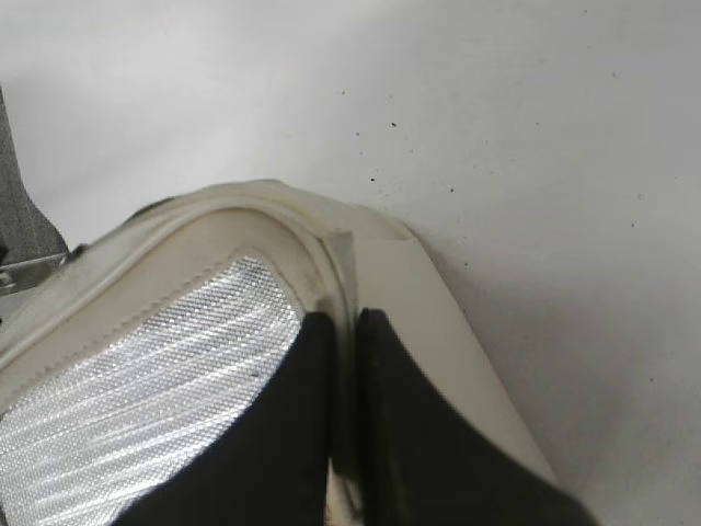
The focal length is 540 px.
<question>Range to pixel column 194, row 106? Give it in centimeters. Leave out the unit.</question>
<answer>29.1</answer>
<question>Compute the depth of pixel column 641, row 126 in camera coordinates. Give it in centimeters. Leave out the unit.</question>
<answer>21.6</answer>
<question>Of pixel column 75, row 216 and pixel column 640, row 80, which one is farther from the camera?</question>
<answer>pixel column 75, row 216</answer>
